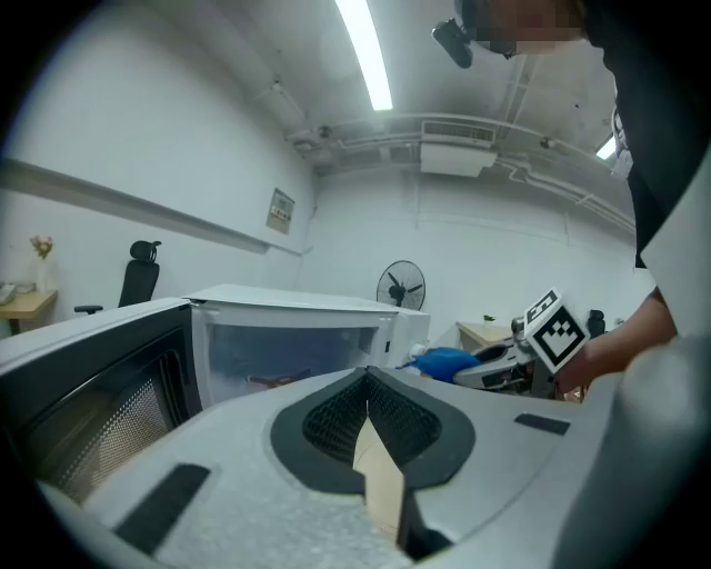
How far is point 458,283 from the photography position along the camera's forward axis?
210.1cm

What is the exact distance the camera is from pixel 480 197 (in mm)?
2058

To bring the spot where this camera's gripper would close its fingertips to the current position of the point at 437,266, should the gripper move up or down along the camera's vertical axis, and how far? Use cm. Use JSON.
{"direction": "up", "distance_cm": 30.5}

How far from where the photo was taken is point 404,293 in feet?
6.66

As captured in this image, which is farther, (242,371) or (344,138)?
(344,138)

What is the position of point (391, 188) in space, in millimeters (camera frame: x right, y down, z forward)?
(487, -1515, 2422)

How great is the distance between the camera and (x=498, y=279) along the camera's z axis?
1.95 m

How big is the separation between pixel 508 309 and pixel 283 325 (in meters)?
2.73

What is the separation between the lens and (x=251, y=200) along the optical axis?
5.453 feet

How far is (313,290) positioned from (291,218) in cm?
117.2

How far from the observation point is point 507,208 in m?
1.94

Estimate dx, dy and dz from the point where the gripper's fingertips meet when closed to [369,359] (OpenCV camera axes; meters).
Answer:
(0.010, 0.101, 0.220)

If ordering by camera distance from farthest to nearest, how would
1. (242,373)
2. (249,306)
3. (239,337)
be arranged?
(239,337)
(242,373)
(249,306)

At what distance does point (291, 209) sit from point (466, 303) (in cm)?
284.5

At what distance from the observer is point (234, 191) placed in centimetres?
143.7

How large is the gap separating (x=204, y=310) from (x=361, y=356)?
0.972ft

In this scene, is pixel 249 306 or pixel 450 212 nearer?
pixel 249 306

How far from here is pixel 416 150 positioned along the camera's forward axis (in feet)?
6.64

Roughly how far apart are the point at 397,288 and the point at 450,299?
2.611 ft

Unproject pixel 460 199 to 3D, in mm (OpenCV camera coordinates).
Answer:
(1485, -1268, 2142)

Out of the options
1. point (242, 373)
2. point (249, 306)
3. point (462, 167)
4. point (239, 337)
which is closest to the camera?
point (249, 306)

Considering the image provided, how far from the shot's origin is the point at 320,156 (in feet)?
7.56

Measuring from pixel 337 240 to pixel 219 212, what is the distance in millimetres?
1642

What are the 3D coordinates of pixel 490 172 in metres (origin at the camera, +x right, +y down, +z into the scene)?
(2.082, -1.795, 2.008)

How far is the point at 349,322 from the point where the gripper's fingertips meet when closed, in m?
0.16

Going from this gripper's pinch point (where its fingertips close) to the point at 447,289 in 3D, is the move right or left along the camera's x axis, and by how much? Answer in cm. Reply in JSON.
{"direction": "right", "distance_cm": 116.3}

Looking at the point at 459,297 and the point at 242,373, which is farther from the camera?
the point at 459,297
